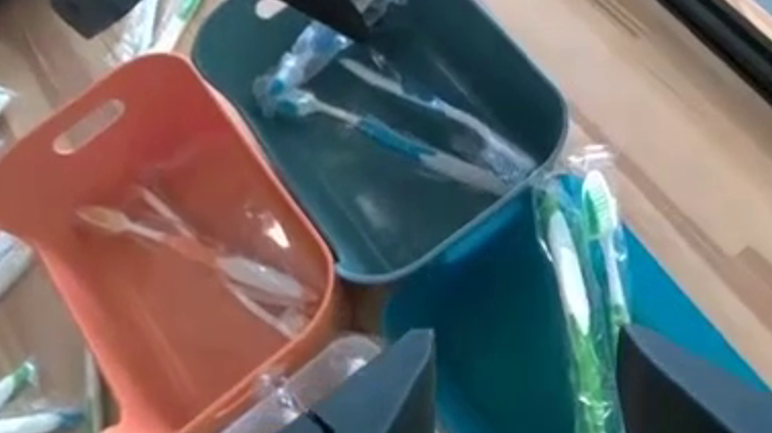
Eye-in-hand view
Question: Right or left: which way to slide the gripper toward the orange bin at pixel column 146, row 131?
Answer: left

Question: Right or left: which way to slide the gripper toward the toothbrush at pixel column 5, row 431?
Answer: left

Question: Using the camera on my hand, how far up or down is the toothbrush at pixel column 5, row 431 from where I point, in mm? A rough figure will do. Say it as you would aloud.
Answer: down: one hundred ninety-five millimetres

Question: Along the gripper's pointing direction, how far is the fingertip plane from the orange bin at pixel column 146, row 131, in mm? A rough figure will do. Say it as you would aloud.
Answer: three hundred seventeen millimetres

Question: How far forward, along the gripper's axis, is the toothbrush at pixel column 5, row 431 from the tips of the jaws, in mm? A rough figure will do. Say it as you would aloud.
Answer: two hundred thirty-five millimetres

